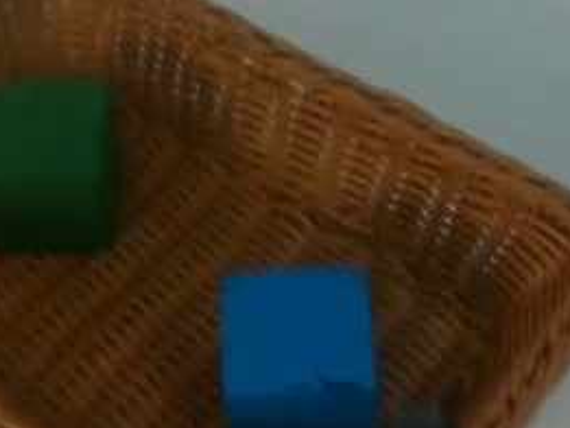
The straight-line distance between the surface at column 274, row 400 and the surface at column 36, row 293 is 128 millimeters.
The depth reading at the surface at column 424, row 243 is 512 millimeters.
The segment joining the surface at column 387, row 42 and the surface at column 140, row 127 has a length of 127 millimeters.
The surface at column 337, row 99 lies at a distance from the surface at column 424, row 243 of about 64 millimeters.
